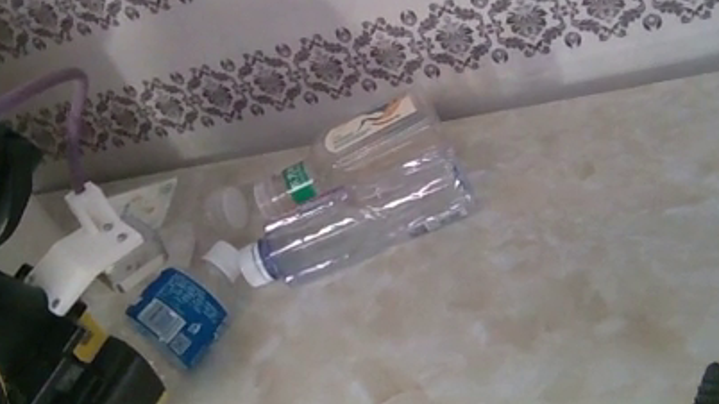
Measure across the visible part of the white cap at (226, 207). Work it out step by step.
True size ≈ 3.6 cm
Endpoints: (220, 188), (233, 229)
Apparent size = √((233 − 220)² + (229 − 188)²) = 43 px
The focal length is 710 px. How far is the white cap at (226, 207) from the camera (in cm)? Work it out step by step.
Depth = focal length × true size / apparent size = 710 × 3.6 / 43 = 59.4 cm
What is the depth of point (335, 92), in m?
0.65
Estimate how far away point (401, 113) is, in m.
0.55
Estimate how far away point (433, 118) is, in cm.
54.2
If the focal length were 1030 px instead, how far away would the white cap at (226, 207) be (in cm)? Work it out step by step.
Depth = focal length × true size / apparent size = 1030 × 3.6 / 43 = 86.2 cm
